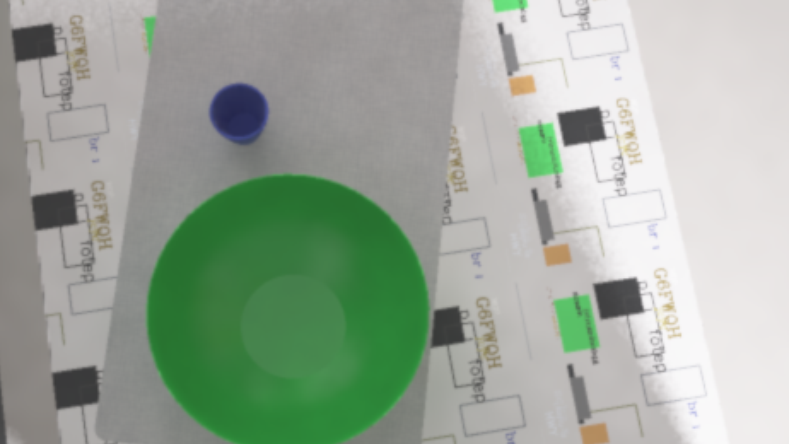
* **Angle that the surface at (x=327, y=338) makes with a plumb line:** 90°
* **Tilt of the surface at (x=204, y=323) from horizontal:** 37°
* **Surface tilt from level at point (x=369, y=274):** 39°
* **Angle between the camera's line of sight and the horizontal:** 75°
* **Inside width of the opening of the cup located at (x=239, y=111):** 2 in
